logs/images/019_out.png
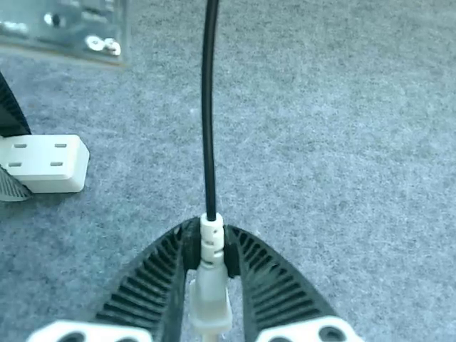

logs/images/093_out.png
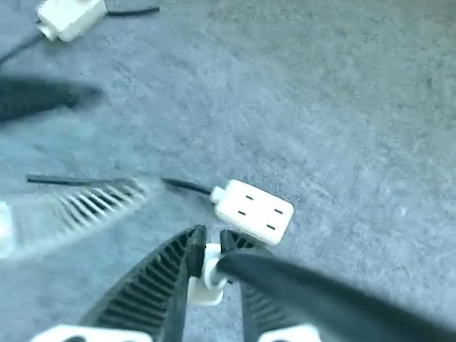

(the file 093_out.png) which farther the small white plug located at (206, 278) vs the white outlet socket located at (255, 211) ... The white outlet socket
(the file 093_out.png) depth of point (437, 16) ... 29.5 centimetres
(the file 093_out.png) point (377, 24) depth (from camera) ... 29.0 centimetres
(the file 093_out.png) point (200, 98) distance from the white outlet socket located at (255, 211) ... 10.7 centimetres
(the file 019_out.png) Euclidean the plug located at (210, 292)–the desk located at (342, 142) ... 14.5 centimetres
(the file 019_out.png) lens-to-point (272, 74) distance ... 24.0 centimetres
